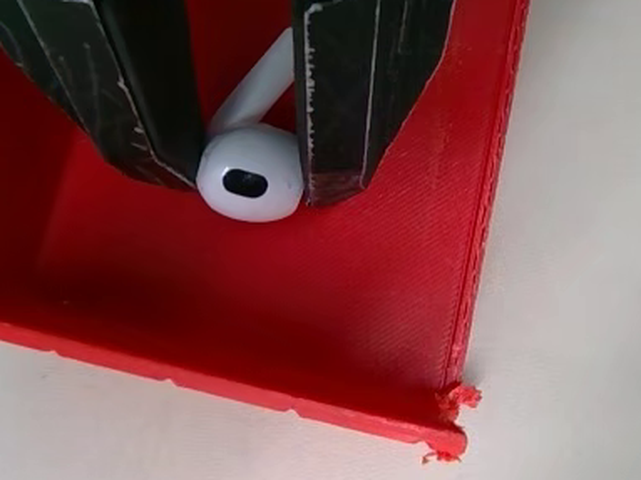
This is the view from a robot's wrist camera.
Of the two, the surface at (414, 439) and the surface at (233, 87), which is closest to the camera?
The surface at (414, 439).

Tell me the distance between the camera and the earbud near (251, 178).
91 mm.

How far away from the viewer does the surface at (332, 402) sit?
82 mm.

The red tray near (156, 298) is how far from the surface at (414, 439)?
48 mm.

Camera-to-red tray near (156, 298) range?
107 mm.

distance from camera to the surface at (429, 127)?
106 mm.

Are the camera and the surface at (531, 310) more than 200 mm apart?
Nope.

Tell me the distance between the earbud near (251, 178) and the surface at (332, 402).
32 mm.

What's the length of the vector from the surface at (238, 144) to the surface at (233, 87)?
20 mm.

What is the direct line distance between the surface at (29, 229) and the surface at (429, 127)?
66 mm.

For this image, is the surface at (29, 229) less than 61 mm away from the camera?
Nope.

